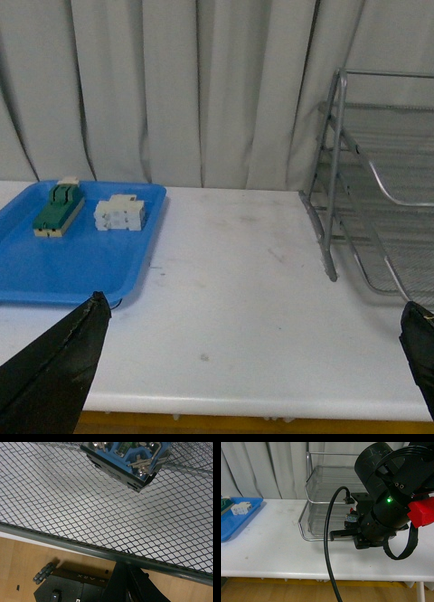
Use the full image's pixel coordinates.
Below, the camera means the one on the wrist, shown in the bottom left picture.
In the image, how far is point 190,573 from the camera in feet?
0.26

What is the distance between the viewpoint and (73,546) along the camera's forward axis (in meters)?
0.08

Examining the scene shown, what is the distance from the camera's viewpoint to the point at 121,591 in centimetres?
6.5

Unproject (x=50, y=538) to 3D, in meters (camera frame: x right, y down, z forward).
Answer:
(-0.033, 0.009, 0.084)

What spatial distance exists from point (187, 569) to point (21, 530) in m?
0.10

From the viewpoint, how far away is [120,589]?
2.60 inches

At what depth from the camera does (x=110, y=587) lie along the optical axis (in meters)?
0.07

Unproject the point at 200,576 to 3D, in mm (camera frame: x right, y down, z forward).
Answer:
(52, 30, 78)

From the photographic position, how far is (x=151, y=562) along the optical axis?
0.08m

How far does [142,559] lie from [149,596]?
25 mm

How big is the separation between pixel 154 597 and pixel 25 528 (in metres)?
0.08

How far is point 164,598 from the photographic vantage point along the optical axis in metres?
0.06

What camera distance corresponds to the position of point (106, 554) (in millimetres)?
86

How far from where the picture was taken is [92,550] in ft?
0.28

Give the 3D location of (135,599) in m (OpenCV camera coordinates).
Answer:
(0.014, 0.039, 0.071)
